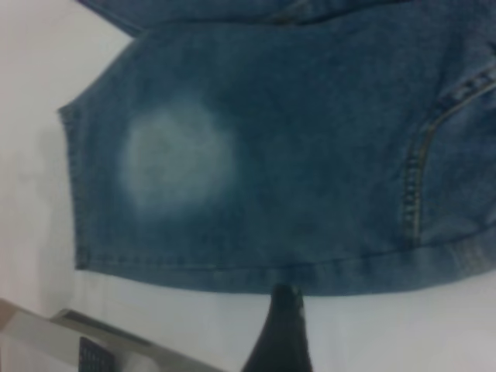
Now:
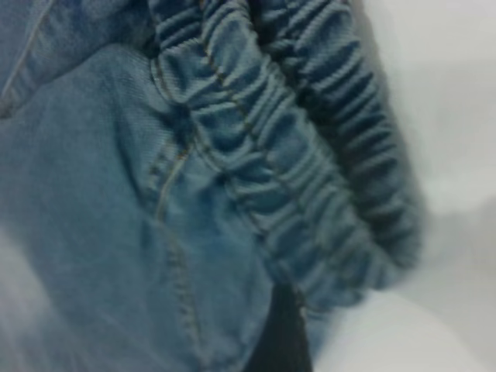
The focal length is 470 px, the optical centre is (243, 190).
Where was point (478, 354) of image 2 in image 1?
out of view
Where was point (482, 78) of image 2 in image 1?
out of view
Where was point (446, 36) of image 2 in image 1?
out of view
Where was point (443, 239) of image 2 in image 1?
out of view
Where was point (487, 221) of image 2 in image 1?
out of view
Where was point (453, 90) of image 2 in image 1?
out of view
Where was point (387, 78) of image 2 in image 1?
out of view
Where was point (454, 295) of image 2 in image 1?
out of view
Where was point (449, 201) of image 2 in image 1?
out of view
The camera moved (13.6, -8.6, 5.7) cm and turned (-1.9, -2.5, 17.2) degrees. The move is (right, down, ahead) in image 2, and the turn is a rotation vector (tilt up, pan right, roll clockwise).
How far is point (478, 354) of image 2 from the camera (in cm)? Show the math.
Match in image 1: out of view, so can't triangulate
Depth by eye ≈ 13.4 cm
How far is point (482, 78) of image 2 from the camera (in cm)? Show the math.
Match in image 1: out of view, so can't triangulate
Depth by eye ≈ 11.5 cm
